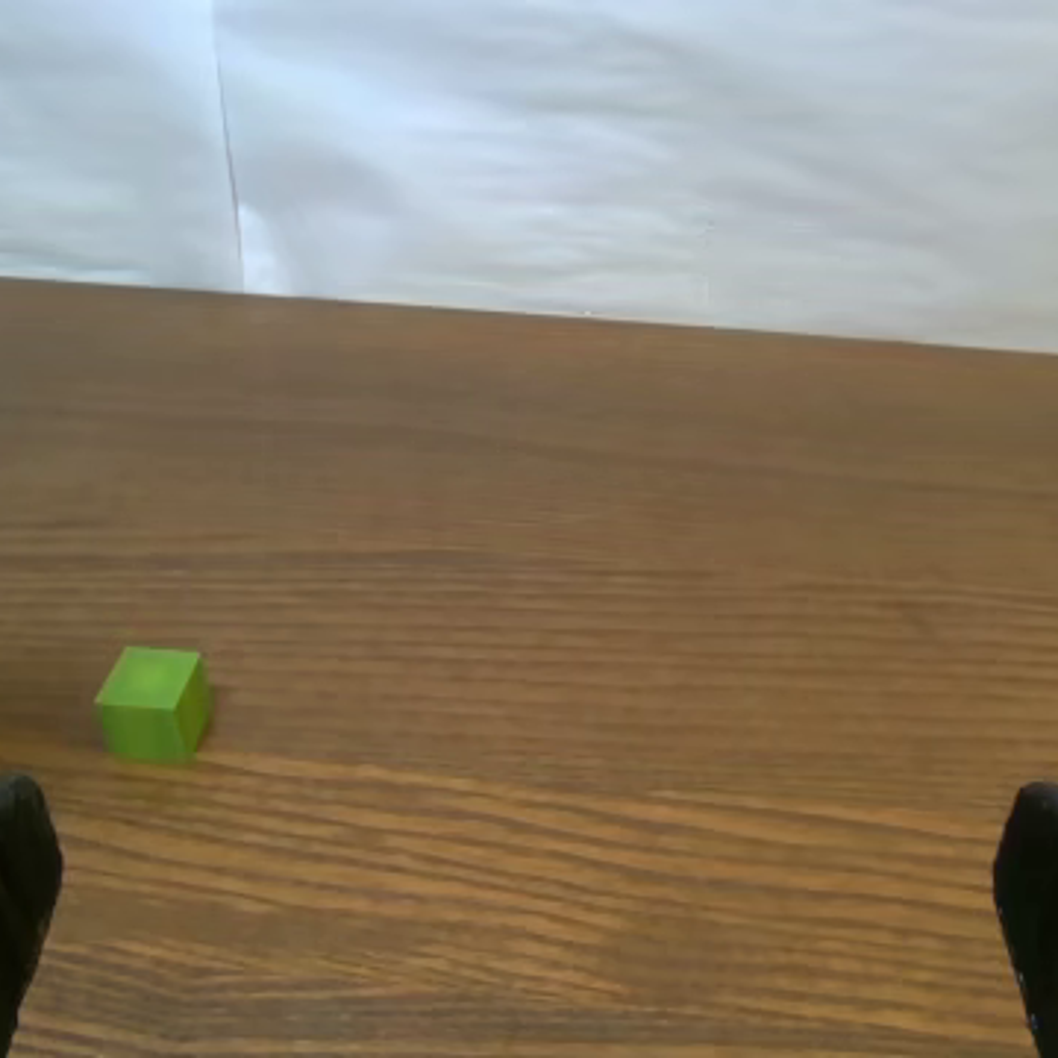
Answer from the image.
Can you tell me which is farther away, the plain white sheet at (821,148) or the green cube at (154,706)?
Looks like the plain white sheet.

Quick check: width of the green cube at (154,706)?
Around 37 mm, I'd say.

